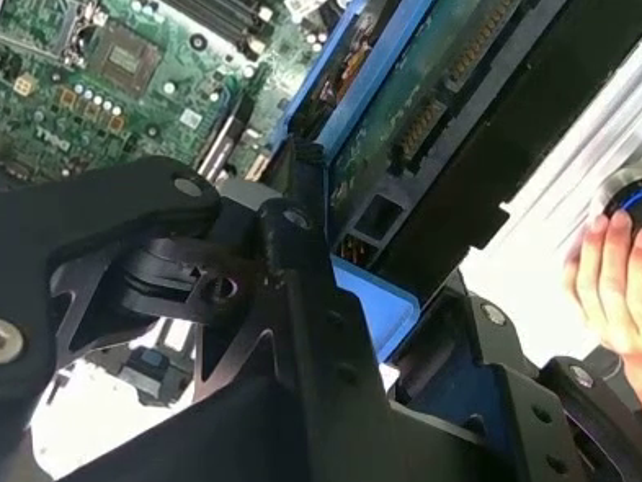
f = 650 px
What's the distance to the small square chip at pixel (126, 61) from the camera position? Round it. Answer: 44 centimeters
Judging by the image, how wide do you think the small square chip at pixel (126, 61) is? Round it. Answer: 4 centimeters
